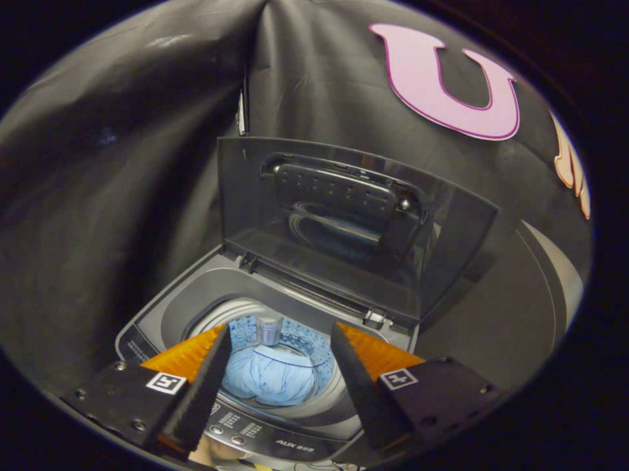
From the lens, point (462, 224) is about 0.188 meters away.
The distance between the lens and the washing machine @ (168, 311) is 0.235 meters.
The distance between the lens and point (162, 275) is 0.364 meters.
The lid @ (344, 223) lies at roughly 0.242 meters from the camera.
Between point (270, 84) and point (448, 203), the more distant from the lens is point (270, 84).
Point (284, 163) has a depth from the camera of 0.230 meters.
The camera sees point (368, 147) at a depth of 0.387 meters.
